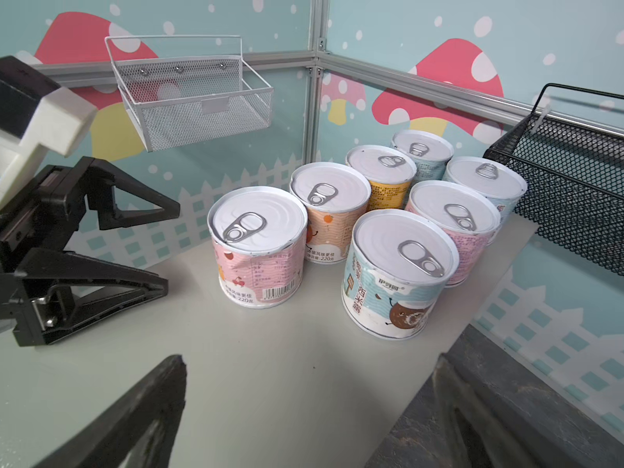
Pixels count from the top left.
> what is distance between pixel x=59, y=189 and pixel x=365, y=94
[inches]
25.6
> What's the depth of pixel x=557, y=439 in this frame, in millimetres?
480
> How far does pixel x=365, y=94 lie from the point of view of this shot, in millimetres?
667
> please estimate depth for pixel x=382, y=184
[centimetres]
25.6
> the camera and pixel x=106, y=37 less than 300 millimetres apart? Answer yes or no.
No.
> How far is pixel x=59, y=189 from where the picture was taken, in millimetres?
196
